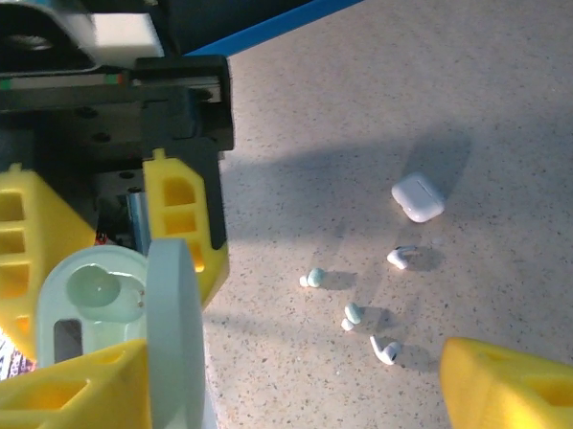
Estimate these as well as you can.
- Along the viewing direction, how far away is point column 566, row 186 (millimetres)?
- Point column 566, row 186 sits about 405 mm away.
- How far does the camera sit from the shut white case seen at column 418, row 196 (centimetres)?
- 41.6 cm.
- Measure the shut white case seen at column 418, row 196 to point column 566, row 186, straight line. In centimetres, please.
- Best guess: 16.4 cm.
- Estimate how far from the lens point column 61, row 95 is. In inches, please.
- Somewhere near 5.1 in.
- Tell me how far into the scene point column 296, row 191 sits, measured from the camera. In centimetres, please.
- Maybe 48.1 cm.
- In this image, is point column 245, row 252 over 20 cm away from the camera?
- Yep.
